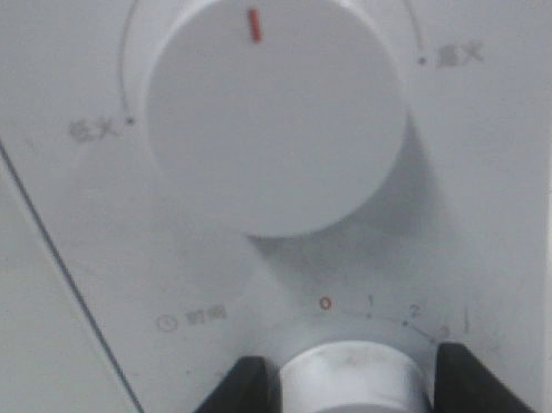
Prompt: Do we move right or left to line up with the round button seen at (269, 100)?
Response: left

